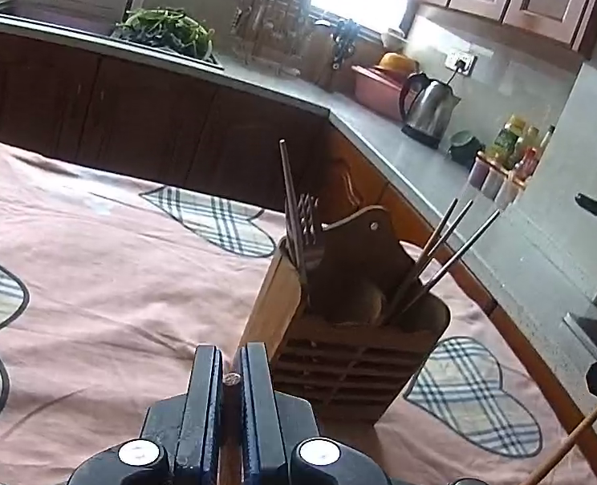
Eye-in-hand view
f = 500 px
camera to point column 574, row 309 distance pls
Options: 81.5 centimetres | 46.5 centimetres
81.5 centimetres
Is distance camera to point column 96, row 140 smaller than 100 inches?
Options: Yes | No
Yes
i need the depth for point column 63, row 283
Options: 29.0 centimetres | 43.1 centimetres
43.1 centimetres
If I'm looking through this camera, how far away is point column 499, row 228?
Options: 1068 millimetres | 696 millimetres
1068 millimetres
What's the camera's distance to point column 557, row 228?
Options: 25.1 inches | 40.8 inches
40.8 inches
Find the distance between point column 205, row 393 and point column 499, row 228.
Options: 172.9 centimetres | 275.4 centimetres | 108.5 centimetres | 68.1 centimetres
108.5 centimetres
